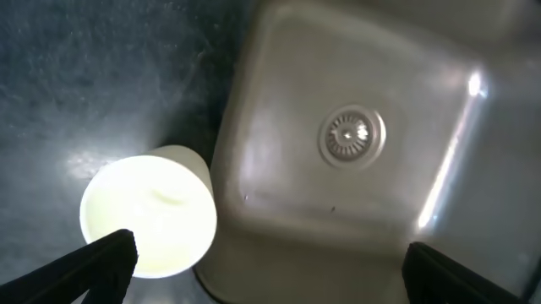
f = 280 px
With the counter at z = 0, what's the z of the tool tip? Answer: approximately 15 centimeters
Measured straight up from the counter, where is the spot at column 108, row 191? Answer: approximately 8 centimeters
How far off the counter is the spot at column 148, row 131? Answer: approximately 0 centimeters
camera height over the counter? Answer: approximately 24 centimeters
